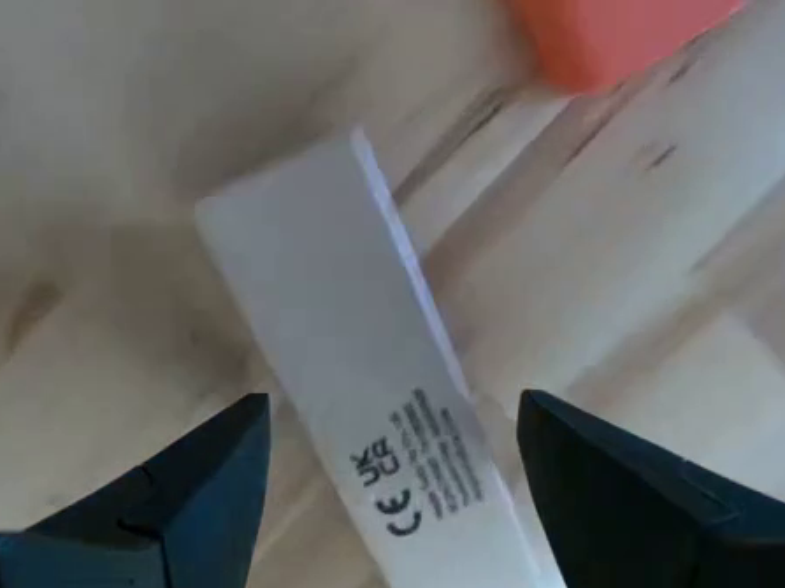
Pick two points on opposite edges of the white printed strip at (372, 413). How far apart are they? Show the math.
Real span ≈ 3.0 cm
Edge pixels: (311, 440), (460, 377)
Apparent span = sqrt((460 - 311)^2 + (440 - 377)^2) = 162 px
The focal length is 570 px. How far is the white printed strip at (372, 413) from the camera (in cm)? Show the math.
Distance from the camera = focal length * real span / apparent span = 570 * 3.0 / 162 = 10.6 cm
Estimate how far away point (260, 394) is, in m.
0.11
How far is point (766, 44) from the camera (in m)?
0.11
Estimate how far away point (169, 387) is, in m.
0.11
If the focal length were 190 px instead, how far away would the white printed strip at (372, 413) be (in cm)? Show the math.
Distance from the camera = focal length * real span / apparent span = 190 * 3.0 / 162 = 3.5 cm
